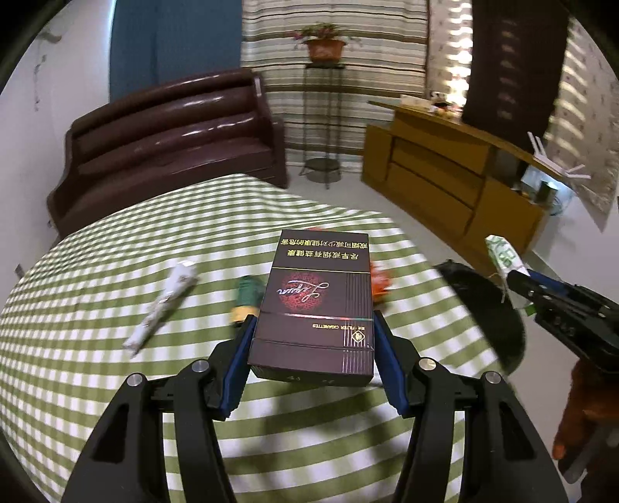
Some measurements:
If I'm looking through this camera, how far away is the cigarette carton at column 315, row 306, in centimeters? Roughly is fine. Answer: 11 cm
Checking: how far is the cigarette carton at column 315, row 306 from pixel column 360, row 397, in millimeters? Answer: 97 mm
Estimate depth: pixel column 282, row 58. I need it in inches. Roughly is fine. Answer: 59 in
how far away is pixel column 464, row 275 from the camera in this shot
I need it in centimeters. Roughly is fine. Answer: 37 cm
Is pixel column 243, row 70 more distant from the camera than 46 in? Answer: Yes
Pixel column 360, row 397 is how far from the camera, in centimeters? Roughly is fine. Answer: 15 cm
